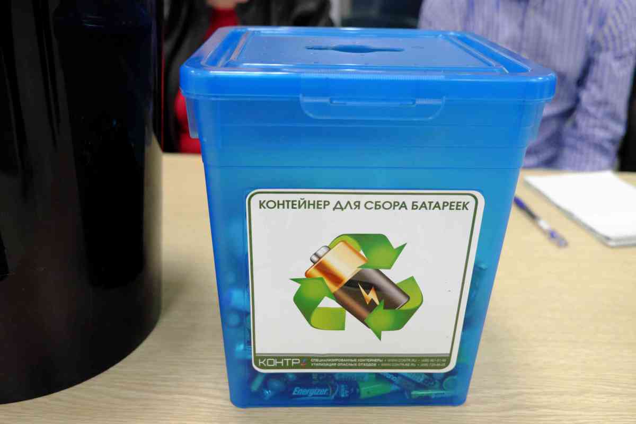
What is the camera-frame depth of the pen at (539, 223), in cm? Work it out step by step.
Opposite edges: (513, 199), (565, 247)
Actual size parallel to the image plane ≈ 9.2 cm
Apparent size = √((565 - 513)² + (247 - 199)²) = 71 px
Focal length ≈ 550 px
Depth = focal length · actual size / apparent size = 550 · 9.2 / 71 = 71.3 cm
